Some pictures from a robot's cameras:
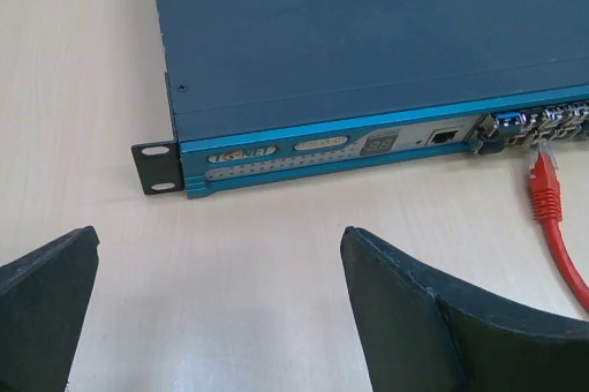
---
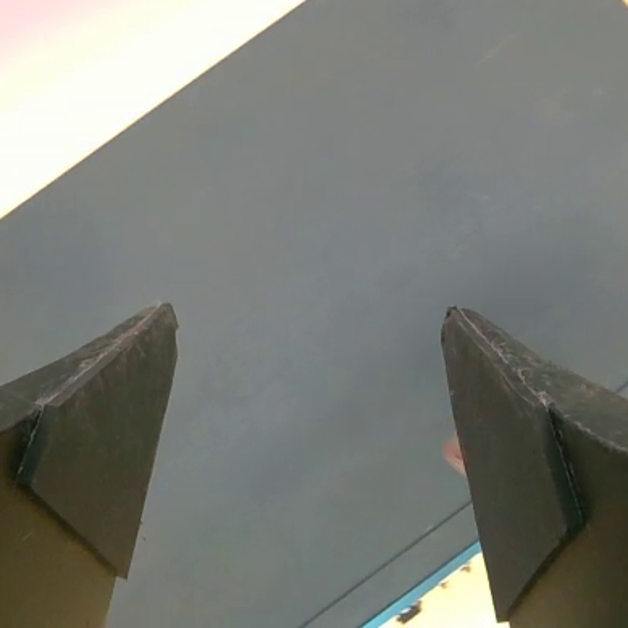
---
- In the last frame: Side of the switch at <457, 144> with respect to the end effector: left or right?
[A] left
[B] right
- B
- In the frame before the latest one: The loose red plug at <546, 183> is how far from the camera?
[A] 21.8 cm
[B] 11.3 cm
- A
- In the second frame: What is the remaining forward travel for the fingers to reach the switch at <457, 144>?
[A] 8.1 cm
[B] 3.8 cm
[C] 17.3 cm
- C
